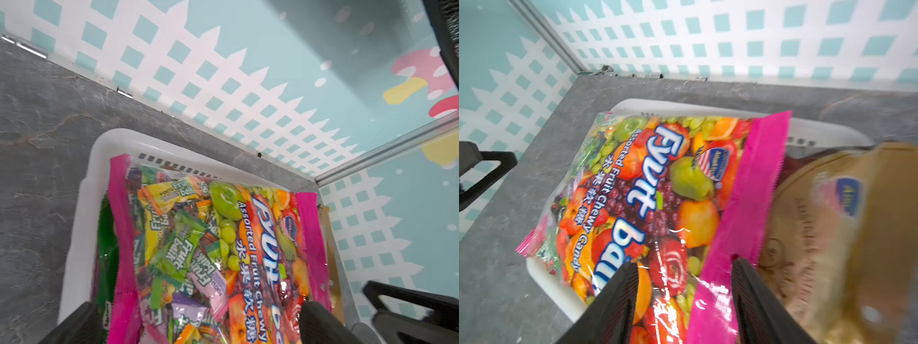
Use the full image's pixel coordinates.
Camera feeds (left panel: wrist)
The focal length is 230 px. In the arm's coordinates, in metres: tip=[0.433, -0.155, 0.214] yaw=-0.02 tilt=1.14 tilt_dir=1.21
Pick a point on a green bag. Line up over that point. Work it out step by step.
Green bag: at (107, 237)
Where the gripper would land: (120, 325)
Gap right in the picture ~ -0.016 m
Gap up in the picture ~ 0.061 m
Picture right, in the arm's axes = (cos(yaw), sin(yaw)) = (cos(-0.02), sin(-0.02)) = (1.000, -0.020)
Picture up, in the arm's axes = (-sin(yaw), cos(yaw)) = (0.020, 1.000)
Move = gap right * picture right + gap up * picture up = -0.016 * (1.000, -0.020) + 0.061 * (0.020, 1.000) = (-0.015, 0.061) m
Goal = tip + move = (0.433, -0.155) + (-0.015, 0.061) = (0.418, -0.094) m
Distance to move = sqrt((-0.015)**2 + 0.061**2) = 0.063 m
Lined up before the move (within 0.02 m)? 0.063 >= 0.02, so no
